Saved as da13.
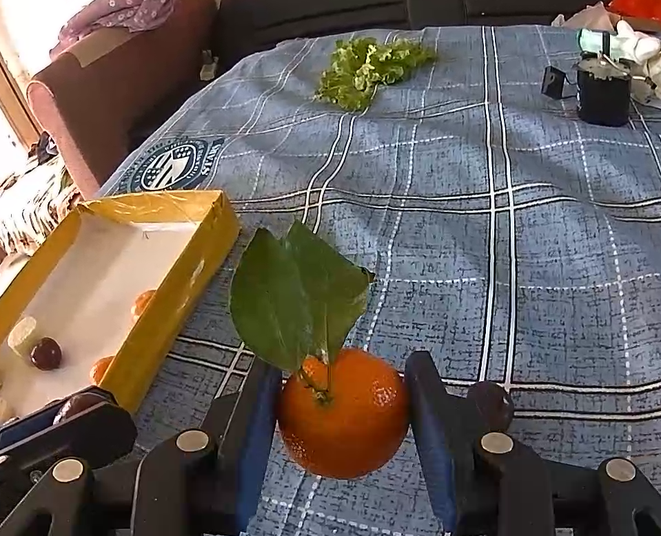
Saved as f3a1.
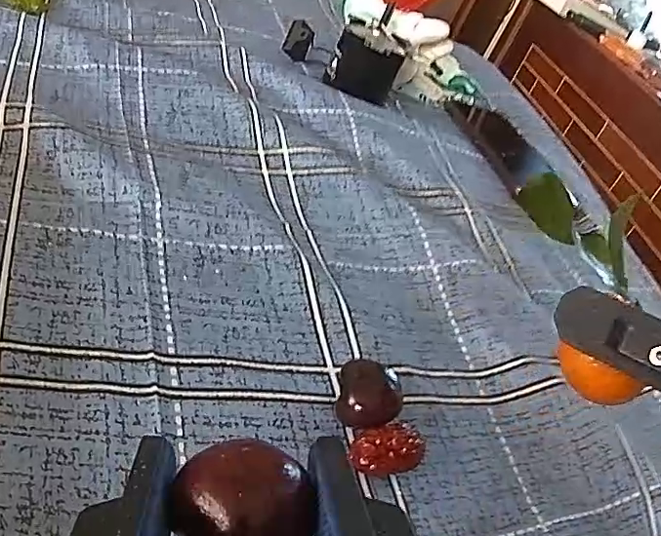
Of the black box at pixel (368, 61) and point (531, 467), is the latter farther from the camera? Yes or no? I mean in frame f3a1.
no
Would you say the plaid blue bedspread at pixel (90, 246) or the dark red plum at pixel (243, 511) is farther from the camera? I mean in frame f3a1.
plaid blue bedspread
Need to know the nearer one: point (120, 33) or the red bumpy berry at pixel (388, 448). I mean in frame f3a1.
red bumpy berry at pixel (388, 448)
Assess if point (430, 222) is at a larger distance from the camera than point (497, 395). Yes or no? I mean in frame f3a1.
yes
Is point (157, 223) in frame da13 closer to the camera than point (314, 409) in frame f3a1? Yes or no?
no
